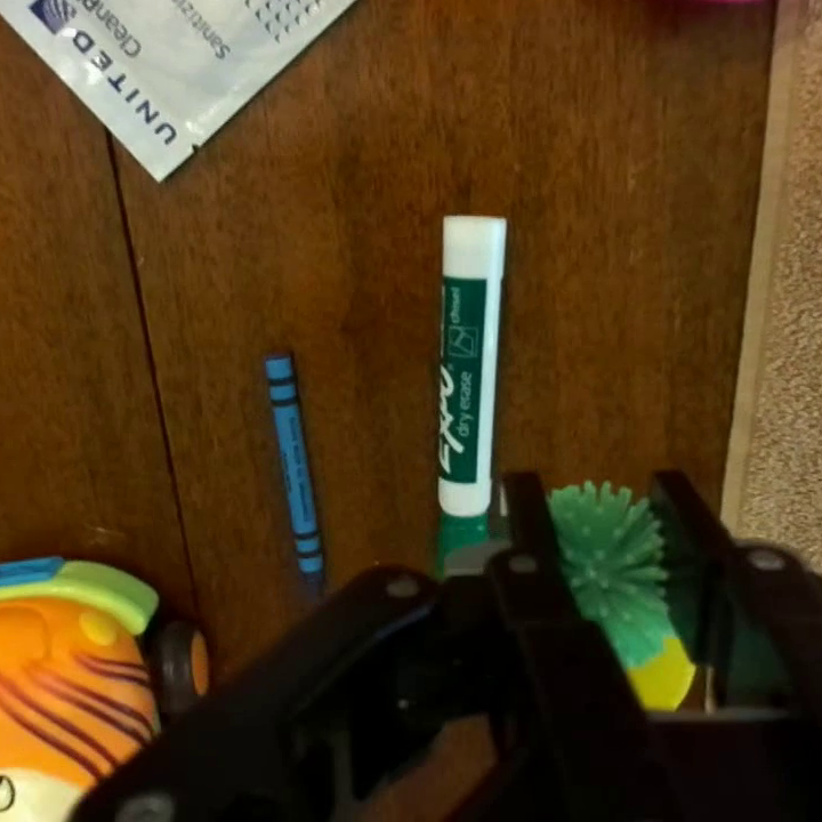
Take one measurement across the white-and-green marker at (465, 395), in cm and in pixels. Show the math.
Real size ≈ 1.8 cm
Endpoints: (438, 395), (496, 396)
Size in the image = √((496 - 438)² + (396 - 395)²) = 58 px
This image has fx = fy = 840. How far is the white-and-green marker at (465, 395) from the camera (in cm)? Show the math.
Depth = focal length · real size / size in the image = 840 · 1.8 / 58 = 26.1 cm
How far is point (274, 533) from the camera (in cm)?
28.0
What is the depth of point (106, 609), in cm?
25.1
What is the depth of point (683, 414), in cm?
28.2
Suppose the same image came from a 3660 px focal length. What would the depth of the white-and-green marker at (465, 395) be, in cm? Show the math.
Depth = focal length · real size / size in the image = 3660 · 1.8 / 58 = 113.6 cm
